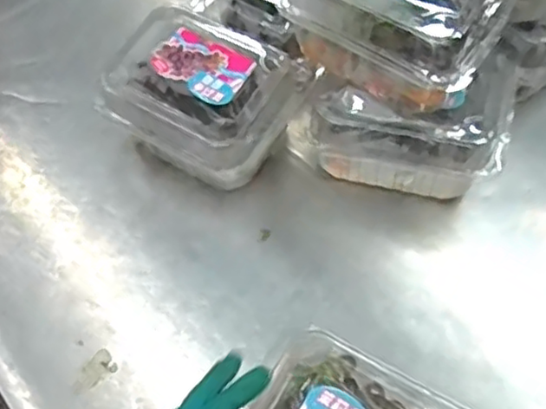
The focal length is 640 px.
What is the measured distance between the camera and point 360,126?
0.606m

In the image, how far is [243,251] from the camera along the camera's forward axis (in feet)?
2.052

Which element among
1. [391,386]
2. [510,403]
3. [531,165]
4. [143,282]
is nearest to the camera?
[391,386]

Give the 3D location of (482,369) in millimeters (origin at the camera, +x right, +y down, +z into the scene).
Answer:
(179, 142, 567)

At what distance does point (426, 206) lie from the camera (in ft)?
2.176

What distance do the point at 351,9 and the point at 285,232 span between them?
8.74 inches

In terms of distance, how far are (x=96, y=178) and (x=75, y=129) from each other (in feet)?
0.247

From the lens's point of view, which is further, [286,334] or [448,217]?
[448,217]

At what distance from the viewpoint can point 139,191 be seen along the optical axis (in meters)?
0.668

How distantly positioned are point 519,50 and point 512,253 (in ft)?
0.684

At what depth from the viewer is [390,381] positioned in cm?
48.2

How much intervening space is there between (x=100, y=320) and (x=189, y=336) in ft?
0.281

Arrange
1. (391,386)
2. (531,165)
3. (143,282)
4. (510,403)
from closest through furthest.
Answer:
1. (391,386)
2. (510,403)
3. (143,282)
4. (531,165)

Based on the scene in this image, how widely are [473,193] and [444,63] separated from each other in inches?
7.01

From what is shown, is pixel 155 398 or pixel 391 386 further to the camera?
pixel 155 398

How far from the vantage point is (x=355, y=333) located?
58.2 cm

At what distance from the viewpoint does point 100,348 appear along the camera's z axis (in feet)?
1.895

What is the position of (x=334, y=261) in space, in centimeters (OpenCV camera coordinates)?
(5.9, 5.4, 62.2)

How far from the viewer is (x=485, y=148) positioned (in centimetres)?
58.6

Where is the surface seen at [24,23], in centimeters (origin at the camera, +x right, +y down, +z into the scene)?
(-31.0, -22.6, 78.4)

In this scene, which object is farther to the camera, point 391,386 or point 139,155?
point 139,155

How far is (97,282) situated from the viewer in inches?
24.16

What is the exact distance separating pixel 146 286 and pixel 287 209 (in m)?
0.162
